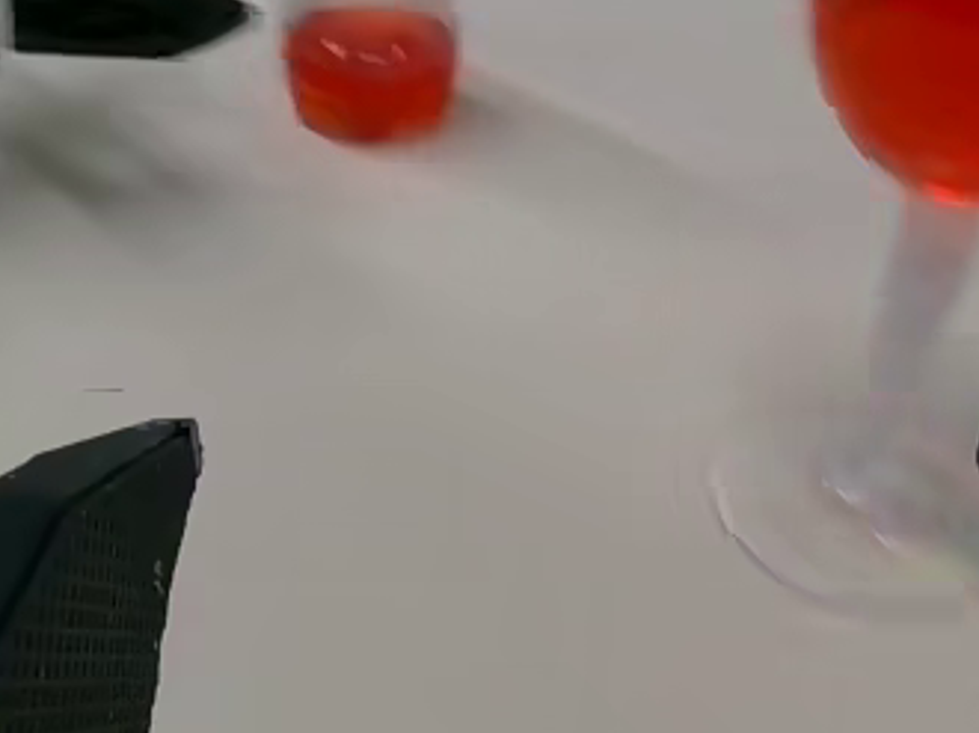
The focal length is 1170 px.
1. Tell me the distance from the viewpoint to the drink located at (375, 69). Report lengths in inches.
About 15.7 in.
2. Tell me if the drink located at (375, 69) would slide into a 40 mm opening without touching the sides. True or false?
False.
